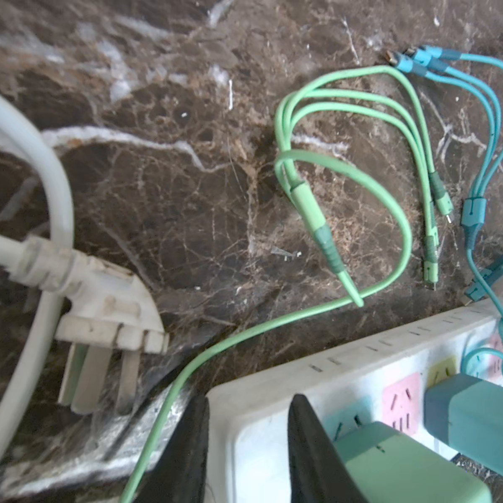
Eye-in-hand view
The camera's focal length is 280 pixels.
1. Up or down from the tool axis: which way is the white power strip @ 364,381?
It's down in the gripper's frame.
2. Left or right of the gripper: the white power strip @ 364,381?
Right, judging by the image.
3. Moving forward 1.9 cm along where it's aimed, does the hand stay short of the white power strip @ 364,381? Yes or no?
yes
